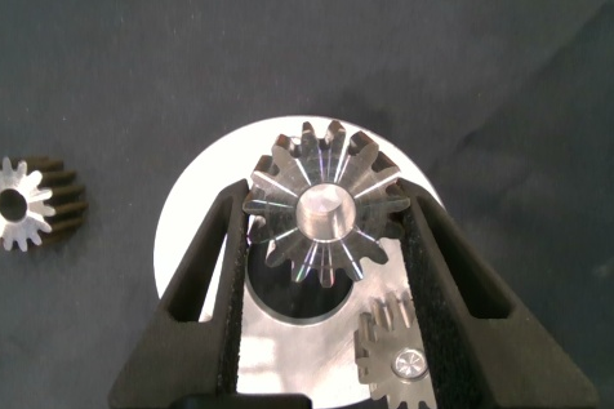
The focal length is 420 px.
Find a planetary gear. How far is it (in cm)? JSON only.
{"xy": [392, 365], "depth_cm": 16.3}
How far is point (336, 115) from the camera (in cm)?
18.3
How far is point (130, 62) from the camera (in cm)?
19.2
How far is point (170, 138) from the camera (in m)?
0.195
